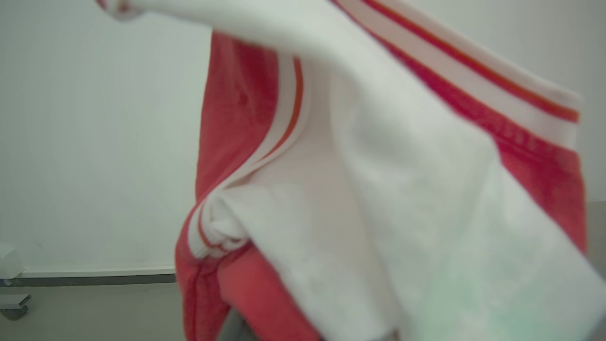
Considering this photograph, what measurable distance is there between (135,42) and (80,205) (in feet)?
1.72

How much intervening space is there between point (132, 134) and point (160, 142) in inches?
3.03

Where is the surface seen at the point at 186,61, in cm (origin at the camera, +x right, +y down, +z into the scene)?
(-28.4, -31.3, 56.1)

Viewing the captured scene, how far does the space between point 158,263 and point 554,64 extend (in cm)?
131.5

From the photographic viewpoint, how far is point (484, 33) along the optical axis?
21.28 inches

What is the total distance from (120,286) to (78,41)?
78.0cm

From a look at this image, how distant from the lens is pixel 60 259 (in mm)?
766

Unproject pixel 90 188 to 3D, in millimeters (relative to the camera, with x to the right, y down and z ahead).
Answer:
(-637, 2, 675)

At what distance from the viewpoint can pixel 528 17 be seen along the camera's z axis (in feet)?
1.72

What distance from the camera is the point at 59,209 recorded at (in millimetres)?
697

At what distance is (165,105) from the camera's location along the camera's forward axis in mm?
598

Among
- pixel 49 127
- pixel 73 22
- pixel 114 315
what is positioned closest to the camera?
pixel 73 22

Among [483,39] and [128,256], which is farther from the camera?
[128,256]

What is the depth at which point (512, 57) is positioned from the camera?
1.824 feet

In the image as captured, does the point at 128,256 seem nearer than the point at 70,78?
No

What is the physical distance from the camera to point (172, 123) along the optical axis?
2.018ft

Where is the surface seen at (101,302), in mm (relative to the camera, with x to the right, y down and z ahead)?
(-677, 388, 747)

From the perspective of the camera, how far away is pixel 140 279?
0.80m

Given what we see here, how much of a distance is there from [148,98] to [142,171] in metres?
0.21

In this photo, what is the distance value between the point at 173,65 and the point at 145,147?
235 mm

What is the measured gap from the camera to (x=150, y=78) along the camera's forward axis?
573 millimetres

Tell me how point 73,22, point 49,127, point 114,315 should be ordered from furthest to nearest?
point 114,315
point 49,127
point 73,22

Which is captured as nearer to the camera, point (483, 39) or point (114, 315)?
point (483, 39)
